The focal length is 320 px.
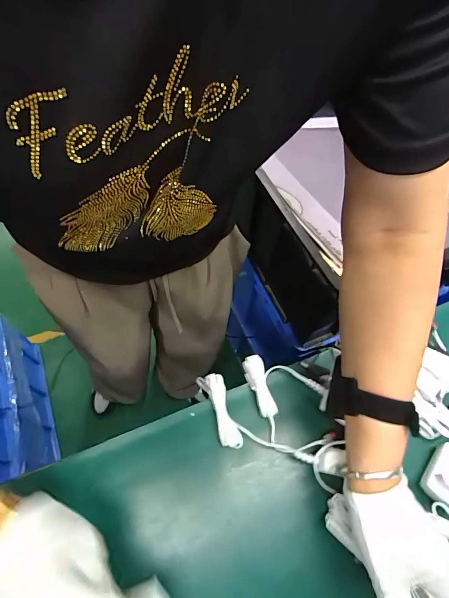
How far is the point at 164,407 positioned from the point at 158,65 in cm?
107.9

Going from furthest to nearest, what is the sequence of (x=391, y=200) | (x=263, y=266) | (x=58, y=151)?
(x=263, y=266)
(x=391, y=200)
(x=58, y=151)

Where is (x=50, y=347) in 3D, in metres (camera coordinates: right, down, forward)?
(-0.638, 0.177, 1.165)

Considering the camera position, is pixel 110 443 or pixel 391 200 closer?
pixel 391 200

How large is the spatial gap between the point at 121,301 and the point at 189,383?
48.5cm

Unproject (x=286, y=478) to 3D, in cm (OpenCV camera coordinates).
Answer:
(6.9, 20.0, 35.4)

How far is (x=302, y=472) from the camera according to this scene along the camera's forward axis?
35.3 centimetres

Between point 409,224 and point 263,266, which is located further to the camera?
point 263,266

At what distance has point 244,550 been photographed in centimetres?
32.5

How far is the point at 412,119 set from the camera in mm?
204

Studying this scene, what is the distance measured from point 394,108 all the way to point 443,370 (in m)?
0.33

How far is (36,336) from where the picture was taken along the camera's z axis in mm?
1144

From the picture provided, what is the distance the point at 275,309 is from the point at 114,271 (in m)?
0.35

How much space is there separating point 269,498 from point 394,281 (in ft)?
0.86

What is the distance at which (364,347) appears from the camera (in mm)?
289

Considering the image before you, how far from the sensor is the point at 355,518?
0.891 ft

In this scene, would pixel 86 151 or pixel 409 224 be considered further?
pixel 409 224

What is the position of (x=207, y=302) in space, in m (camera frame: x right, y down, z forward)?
(-0.032, 0.006, 0.590)

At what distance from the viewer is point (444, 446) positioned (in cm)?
36.6

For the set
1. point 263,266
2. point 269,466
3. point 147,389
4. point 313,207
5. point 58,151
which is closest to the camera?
point 58,151

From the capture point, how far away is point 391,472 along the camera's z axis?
0.919ft

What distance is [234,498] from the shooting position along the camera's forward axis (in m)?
0.35

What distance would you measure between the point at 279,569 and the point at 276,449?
10.9 centimetres
